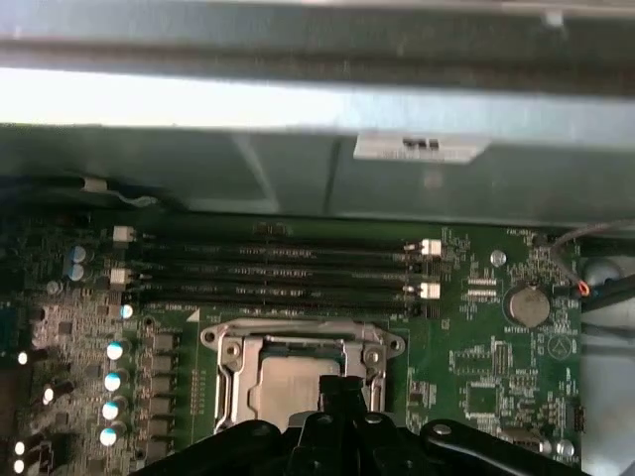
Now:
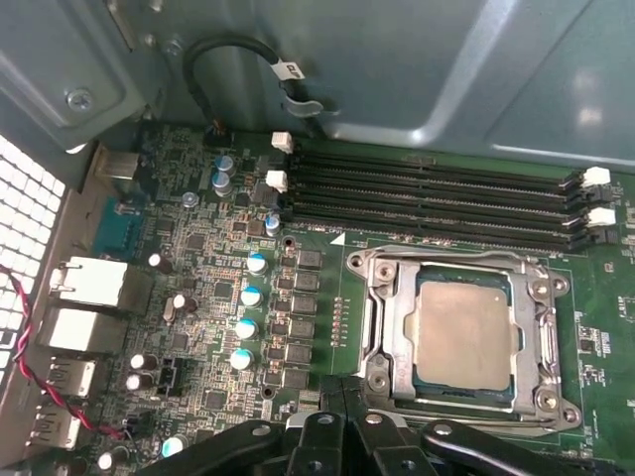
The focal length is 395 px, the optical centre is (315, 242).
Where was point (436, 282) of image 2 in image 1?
[277, 357]
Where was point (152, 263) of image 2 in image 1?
[21, 361]
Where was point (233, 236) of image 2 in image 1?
[98, 320]
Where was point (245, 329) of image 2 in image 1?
[110, 411]
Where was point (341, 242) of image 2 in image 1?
[197, 318]
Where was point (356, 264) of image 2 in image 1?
[209, 339]
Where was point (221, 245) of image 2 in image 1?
[89, 329]
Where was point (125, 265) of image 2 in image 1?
out of view
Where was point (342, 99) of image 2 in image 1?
[174, 192]
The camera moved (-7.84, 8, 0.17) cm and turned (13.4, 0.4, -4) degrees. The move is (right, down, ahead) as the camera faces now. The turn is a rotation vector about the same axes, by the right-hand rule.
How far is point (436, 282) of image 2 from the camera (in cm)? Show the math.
Match in image 1: (277, 357)
Lens distortion: small
Without the rotation = (277, 357) rotated by (-13.4, -0.4, 4) degrees = (258, 463)
Shift in y = 463 − 282 = 181 px
Pixels from centre = 463 − 242 = 221 px
Depth = (focal length × move down − pixels from centre × move ahead) / shift = (395 × 8 − 221 × 0.17) / 181 = (3160 − 37.57) / 181 = 3122.43 / 181 = 17.3 cm
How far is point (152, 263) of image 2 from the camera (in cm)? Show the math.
Match in image 1: (21, 361)
Lens distortion: small
Without the rotation = (21, 361) rotated by (-13.4, -0.4, 4) degrees = (-25, 448)
Shift in y = 448 − 263 = 185 px
Pixels from centre = 448 − 242 = 206 px
Depth = (focal length × move down − pixels from centre × move ahead) / shift = (395 × 8 − 206 × 0.17) / 185 = (3160 − 35.02) / 185 = 3124.98 / 185 = 16.9 cm
